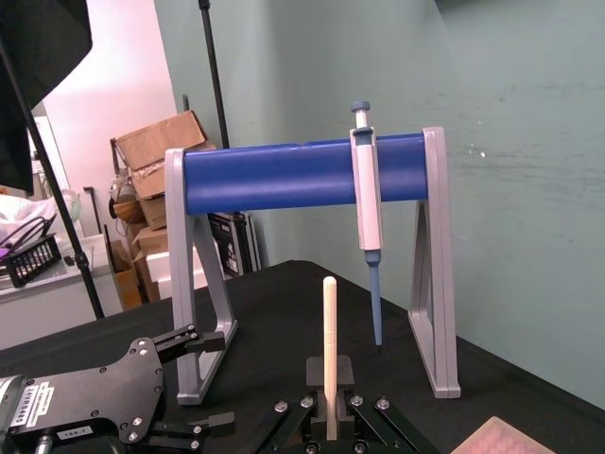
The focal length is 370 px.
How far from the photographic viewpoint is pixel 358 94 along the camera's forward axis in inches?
36.74

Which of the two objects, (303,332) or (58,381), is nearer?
(58,381)

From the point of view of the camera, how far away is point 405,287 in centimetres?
96.3

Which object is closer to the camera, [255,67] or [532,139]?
[532,139]

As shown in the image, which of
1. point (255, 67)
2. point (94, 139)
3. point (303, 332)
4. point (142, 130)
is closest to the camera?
point (303, 332)

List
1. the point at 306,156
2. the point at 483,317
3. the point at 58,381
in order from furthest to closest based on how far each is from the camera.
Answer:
1. the point at 483,317
2. the point at 306,156
3. the point at 58,381

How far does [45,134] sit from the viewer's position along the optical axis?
208.7 cm

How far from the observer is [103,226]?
7.555ft

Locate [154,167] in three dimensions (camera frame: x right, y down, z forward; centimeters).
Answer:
(-65.4, -28.1, 159.9)

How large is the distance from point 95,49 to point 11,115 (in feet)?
4.980

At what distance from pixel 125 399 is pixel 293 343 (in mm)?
270

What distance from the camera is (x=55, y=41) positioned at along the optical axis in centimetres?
94.5

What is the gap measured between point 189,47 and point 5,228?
130.6cm

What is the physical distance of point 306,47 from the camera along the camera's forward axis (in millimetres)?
1064

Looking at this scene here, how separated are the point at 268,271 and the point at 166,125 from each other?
1163 mm

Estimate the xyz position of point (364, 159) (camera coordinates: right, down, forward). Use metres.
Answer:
(0.056, -0.070, 0.355)

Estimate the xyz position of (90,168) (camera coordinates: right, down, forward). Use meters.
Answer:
(-1.310, -0.390, 2.241)

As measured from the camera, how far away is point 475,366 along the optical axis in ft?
1.423

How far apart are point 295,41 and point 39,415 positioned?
43.54 inches

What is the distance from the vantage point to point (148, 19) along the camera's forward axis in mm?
2255

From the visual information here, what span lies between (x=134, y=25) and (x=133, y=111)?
0.502m

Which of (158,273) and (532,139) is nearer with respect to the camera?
(532,139)

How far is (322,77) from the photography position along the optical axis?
1034 mm
